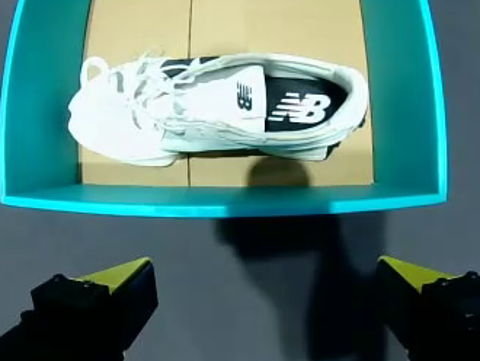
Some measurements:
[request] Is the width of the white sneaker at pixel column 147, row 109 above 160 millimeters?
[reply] no
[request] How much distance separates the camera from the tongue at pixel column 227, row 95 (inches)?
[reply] The tongue at pixel column 227, row 95 sits about 9.4 inches away.
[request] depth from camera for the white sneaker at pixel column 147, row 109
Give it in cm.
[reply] Depth: 23.8 centimeters.
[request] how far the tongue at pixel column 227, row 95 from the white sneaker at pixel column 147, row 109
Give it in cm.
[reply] I'd say 6.7 centimeters.
